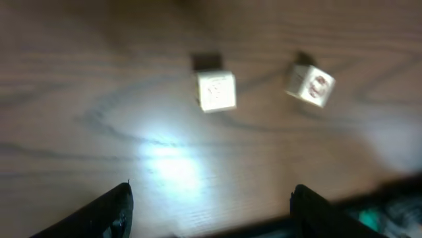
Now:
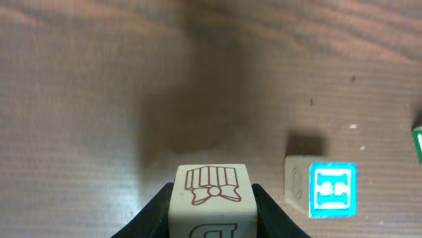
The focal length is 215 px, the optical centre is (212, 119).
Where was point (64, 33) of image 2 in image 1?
out of view
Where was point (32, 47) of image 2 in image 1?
out of view
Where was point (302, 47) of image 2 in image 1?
out of view
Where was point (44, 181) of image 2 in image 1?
out of view
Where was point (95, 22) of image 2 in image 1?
out of view
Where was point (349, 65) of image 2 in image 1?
out of view
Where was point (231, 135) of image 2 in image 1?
out of view
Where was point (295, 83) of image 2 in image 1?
out of view
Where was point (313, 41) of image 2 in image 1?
out of view
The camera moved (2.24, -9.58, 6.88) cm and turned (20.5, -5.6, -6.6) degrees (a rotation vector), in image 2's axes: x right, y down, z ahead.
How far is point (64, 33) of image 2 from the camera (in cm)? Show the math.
Same point in image 1: out of view, so can't triangulate
Depth ≈ 13.0 cm
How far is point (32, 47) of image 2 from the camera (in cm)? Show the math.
Same point in image 1: out of view, so can't triangulate
Depth ≈ 12.7 cm
